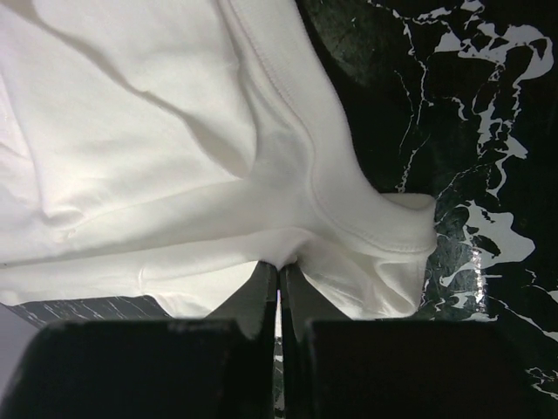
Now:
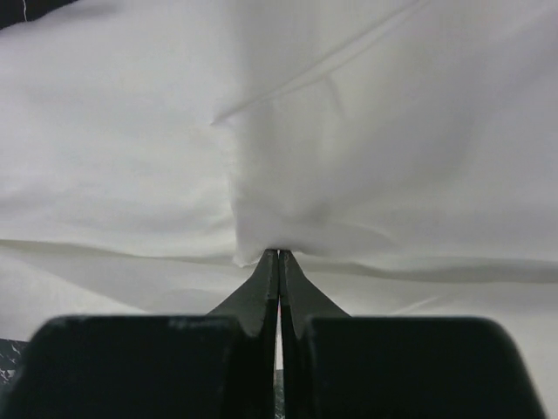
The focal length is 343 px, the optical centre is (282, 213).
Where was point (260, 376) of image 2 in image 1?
on the gripper
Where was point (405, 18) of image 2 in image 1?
out of view
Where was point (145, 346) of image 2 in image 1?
on the gripper
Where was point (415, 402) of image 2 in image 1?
on the gripper
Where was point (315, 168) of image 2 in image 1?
[26, 175]
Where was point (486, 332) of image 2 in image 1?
on the gripper
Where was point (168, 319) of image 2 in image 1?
on the gripper
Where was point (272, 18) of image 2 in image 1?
out of view
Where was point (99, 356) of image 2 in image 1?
on the gripper
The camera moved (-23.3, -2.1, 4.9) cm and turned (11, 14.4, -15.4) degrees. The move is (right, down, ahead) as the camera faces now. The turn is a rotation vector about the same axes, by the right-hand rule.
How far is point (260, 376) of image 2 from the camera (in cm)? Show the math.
Same point in image 1: it moves with the camera, so can't triangulate
Depth ≈ 5.5 cm
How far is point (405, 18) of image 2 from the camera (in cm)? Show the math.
Same point in image 1: out of view, so can't triangulate
Depth ≈ 10.6 cm
